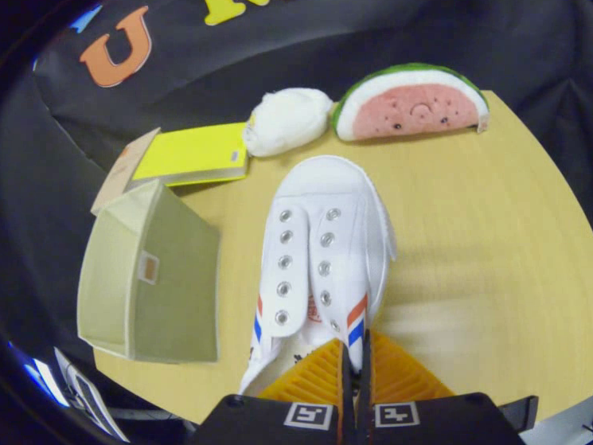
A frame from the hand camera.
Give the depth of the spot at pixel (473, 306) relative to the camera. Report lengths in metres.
0.241 metres

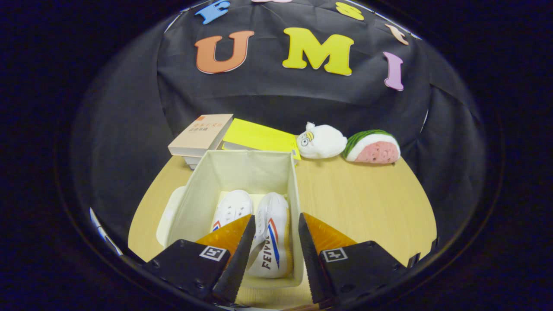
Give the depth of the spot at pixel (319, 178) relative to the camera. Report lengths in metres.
0.433 metres

